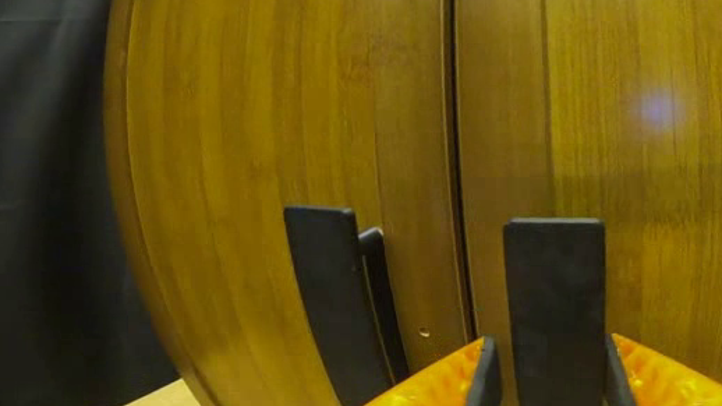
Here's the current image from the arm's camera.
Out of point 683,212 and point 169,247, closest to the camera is point 683,212.
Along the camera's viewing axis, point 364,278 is 16.9 cm out.
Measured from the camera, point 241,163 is 23.8 cm away.
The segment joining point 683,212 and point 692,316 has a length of 5.5 cm.
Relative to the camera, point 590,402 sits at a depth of 13.5 cm.
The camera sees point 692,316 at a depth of 14.5 cm.
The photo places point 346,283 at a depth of 16.9 cm.
